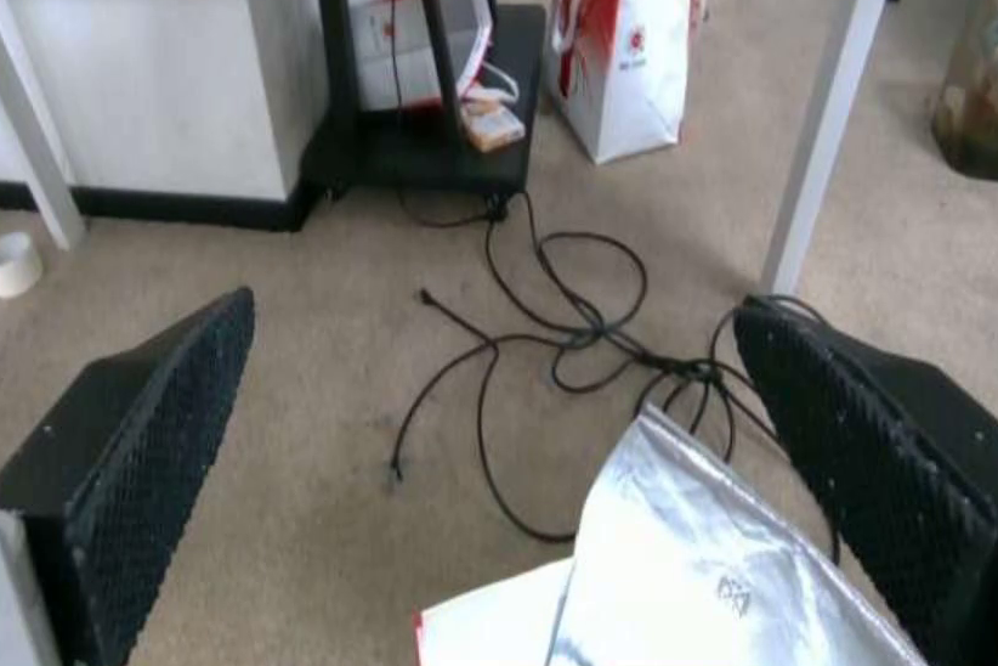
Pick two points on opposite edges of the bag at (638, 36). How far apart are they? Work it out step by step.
Real size ≈ 27.1 cm
Edge pixels: (550, 20), (689, 46)
Size in the image = √((689 − 550)² + (46 − 20)²) = 141 px
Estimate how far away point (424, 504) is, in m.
0.707
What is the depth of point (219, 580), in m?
0.658
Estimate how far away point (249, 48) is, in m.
0.922
